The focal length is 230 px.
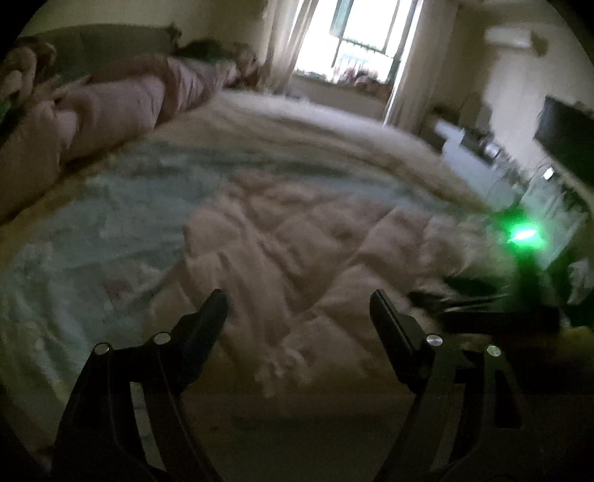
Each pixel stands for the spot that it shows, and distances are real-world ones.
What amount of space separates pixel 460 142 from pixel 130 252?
8.223ft

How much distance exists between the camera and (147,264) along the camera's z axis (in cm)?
25.3

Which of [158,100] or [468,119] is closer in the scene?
[158,100]

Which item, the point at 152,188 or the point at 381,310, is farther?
the point at 152,188

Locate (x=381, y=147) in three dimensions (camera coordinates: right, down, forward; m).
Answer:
(0.376, -0.392, 0.907)

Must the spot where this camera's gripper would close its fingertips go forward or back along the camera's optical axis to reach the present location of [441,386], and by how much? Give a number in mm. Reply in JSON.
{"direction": "back", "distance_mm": 84}

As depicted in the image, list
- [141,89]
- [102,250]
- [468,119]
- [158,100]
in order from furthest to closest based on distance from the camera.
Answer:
[468,119] → [158,100] → [141,89] → [102,250]

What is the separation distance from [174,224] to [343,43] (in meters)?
3.48

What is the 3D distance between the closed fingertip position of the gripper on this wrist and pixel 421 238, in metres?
0.23

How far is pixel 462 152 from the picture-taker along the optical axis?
1.68 metres

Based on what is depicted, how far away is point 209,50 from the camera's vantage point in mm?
1241

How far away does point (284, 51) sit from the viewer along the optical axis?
6.097ft

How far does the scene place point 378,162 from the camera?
2.350 feet

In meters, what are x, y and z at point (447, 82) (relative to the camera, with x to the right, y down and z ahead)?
(1.919, -1.949, 1.919)

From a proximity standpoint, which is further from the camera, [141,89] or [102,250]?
[141,89]

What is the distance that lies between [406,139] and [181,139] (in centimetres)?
138.3

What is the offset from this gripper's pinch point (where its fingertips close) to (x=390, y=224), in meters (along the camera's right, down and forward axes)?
(0.128, -0.050, 0.162)

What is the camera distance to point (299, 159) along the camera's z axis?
0.59 m

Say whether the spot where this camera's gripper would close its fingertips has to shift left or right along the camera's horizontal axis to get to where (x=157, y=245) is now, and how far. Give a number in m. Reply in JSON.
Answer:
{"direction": "left", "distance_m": 0.198}

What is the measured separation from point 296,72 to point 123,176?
2.59 m

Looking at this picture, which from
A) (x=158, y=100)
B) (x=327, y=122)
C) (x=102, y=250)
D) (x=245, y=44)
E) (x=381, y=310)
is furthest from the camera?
(x=245, y=44)

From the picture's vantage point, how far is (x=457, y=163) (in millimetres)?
1743

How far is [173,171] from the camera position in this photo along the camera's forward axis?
44.0 cm

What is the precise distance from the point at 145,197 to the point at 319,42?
334.1 cm

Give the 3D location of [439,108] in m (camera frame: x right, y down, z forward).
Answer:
(1.832, -1.639, 2.170)

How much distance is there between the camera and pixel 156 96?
544 mm

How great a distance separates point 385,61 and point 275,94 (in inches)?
74.77
